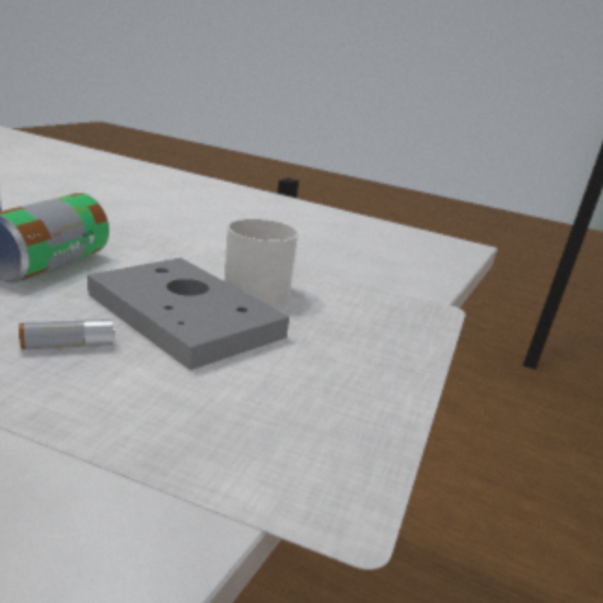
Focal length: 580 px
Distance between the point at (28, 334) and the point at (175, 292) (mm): 156
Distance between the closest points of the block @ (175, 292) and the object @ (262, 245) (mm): 11
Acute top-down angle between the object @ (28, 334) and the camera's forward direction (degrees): 67
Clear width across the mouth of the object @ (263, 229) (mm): 68
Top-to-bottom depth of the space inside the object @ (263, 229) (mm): 63
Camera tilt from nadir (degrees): 67
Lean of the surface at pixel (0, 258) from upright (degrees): 0
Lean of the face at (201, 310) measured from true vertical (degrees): 90
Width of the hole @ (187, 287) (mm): 40
